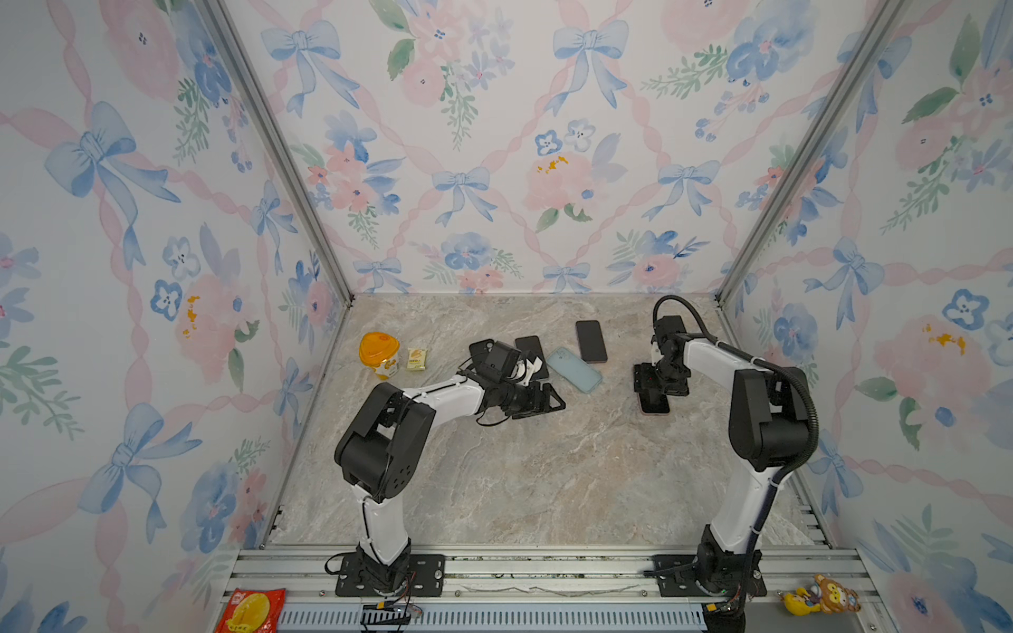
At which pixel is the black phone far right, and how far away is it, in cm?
(592, 349), 109.7 cm
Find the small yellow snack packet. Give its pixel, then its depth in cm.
(416, 358), 106.4 cm
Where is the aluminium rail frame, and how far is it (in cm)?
(562, 588), 74.5 cm
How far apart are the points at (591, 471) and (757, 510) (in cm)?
35.3
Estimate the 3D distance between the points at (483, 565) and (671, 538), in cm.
38.5
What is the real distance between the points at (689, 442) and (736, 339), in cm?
43.5
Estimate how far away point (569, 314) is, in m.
1.194
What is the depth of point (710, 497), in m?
0.858
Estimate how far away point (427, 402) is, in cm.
55.3
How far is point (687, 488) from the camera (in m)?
0.868
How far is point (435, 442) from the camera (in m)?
0.935
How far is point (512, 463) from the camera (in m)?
0.903
